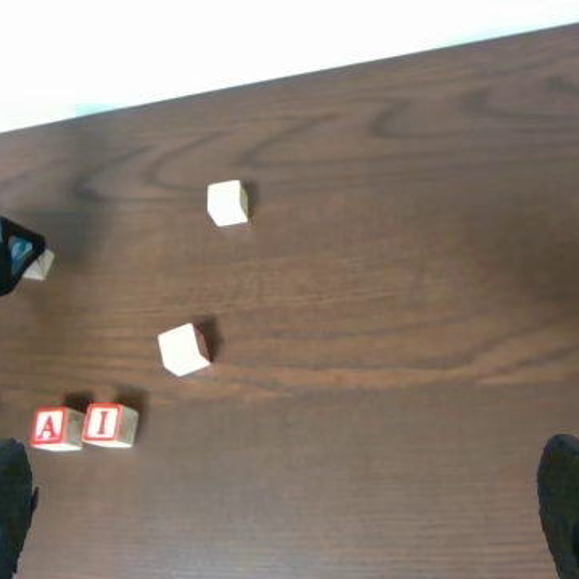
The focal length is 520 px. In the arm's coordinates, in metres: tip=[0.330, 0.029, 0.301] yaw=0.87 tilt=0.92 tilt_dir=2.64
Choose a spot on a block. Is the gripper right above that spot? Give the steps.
Block: at (111, 418)
Going straight down, the gripper lands at: (389, 531)
Error right in the image ≈ -0.208 m
Error up in the image ≈ 0.081 m
Image right, in the arm's axes = (cos(yaw), sin(yaw)) = (cos(0.87), sin(0.87)) = (0.645, 0.764)
Image up, in the arm's axes = (-sin(yaw), cos(yaw)) = (-0.764, 0.645)
Move = error right × image right + error up × image up = -0.208 × (0.645, 0.764) + 0.081 × (-0.764, 0.645) = (-0.196, -0.107) m
New position = tip + move = (0.330, 0.029) + (-0.196, -0.107) = (0.134, -0.078) m
Length of the move = √((-0.196)² + (-0.107)²) = 0.223 m
Lined up (within 0.02 m)? 0.223 ≥ 0.02, so no
